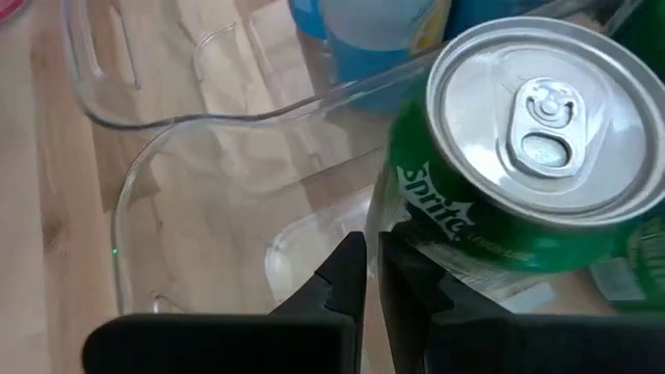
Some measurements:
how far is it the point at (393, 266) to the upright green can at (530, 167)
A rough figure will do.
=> 39 mm or so.
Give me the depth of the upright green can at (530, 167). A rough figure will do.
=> Its depth is about 70 mm.
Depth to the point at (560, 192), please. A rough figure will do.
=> It's 70 mm away.
